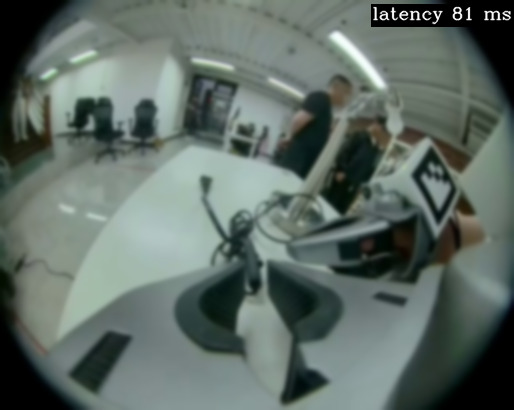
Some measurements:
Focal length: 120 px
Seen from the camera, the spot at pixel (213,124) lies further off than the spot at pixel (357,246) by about 158.6 inches.
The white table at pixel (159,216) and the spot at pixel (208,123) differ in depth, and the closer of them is the white table at pixel (159,216).
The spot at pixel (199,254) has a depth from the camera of 5.6 inches.
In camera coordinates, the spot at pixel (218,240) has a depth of 6.7 inches.
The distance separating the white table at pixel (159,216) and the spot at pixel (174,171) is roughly 6.9 inches.
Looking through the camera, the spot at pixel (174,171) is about 11.1 inches away.
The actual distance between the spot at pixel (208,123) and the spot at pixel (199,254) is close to 213.9 inches.
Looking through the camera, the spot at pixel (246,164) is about 20.7 inches away.
